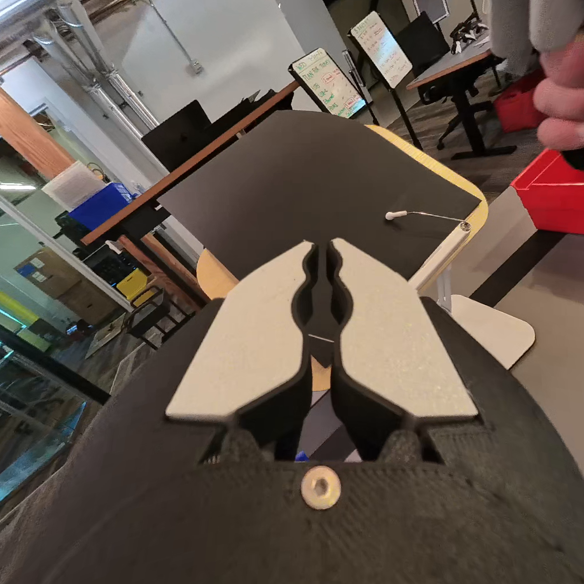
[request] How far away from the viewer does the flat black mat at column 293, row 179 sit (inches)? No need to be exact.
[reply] It's 17 inches away.
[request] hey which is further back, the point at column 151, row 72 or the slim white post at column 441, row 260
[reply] The farther one is the point at column 151, row 72.
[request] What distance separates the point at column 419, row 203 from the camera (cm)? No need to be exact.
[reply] Looks like 38 centimetres.
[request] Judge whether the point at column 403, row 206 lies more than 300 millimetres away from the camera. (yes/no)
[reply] yes
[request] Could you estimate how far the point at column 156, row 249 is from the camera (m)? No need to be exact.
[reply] About 2.47 metres.
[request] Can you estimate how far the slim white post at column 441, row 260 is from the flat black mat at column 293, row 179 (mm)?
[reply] About 234 millimetres.
